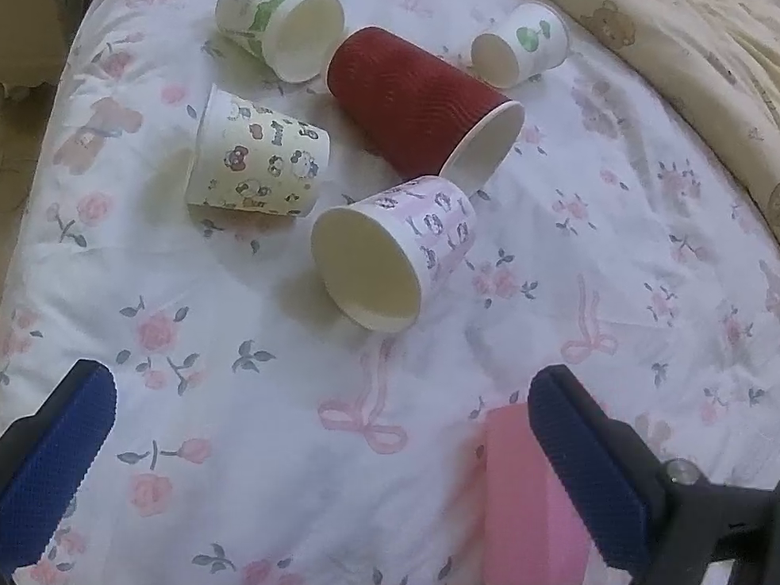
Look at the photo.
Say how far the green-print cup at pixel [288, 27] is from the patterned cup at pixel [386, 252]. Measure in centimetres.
18.3 cm.
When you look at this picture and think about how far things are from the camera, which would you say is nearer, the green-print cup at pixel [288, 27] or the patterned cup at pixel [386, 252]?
The patterned cup.
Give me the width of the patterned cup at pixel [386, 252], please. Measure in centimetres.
6.1 cm.
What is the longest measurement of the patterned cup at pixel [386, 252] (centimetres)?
8.6 cm.
